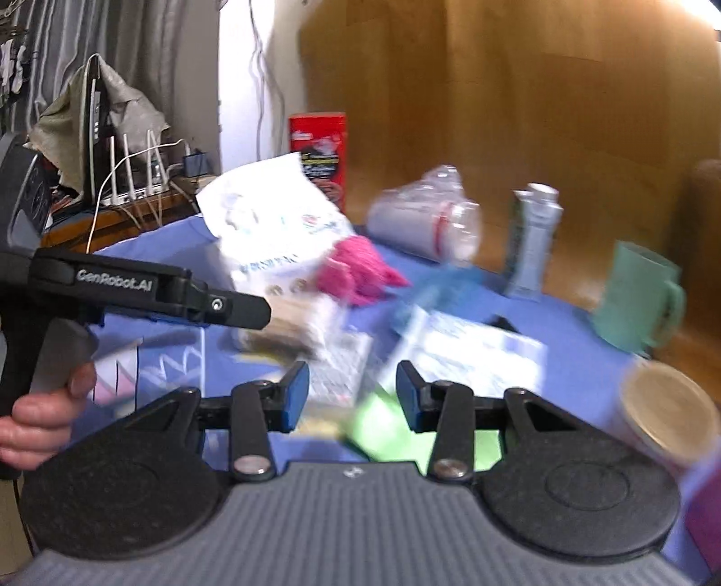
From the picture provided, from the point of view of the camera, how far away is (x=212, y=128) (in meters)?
0.707

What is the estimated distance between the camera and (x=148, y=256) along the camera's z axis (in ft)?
1.388

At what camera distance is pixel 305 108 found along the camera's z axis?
25.44 inches

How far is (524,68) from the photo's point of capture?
1.068ft

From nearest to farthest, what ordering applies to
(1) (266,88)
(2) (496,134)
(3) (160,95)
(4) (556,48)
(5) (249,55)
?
(4) (556,48) < (2) (496,134) < (5) (249,55) < (1) (266,88) < (3) (160,95)

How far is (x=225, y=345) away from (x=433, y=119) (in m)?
0.432

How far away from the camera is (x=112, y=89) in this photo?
0.544 m

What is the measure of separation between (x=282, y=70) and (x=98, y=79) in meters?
0.460

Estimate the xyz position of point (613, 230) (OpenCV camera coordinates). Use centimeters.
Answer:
(32.9, -7.0, 31.9)

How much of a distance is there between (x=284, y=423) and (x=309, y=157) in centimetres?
45.5

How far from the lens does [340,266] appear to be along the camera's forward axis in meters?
0.281

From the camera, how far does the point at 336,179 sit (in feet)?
1.652

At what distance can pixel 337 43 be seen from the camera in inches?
20.36

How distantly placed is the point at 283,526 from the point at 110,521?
29mm

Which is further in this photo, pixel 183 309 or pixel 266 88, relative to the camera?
pixel 266 88

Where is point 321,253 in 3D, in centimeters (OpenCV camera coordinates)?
(-2.6, -3.1, 31.2)

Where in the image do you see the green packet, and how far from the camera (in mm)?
[383,428], 173 mm

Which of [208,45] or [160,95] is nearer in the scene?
[208,45]
